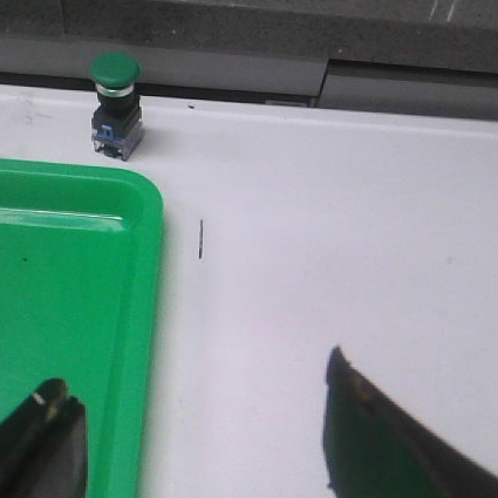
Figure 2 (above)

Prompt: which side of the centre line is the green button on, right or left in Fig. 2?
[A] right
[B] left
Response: B

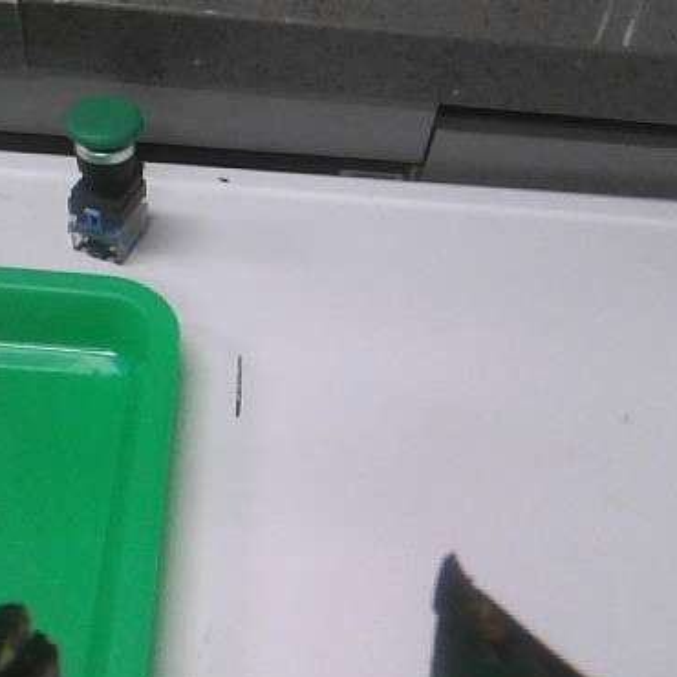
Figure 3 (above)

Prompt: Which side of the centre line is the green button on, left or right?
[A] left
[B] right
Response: A

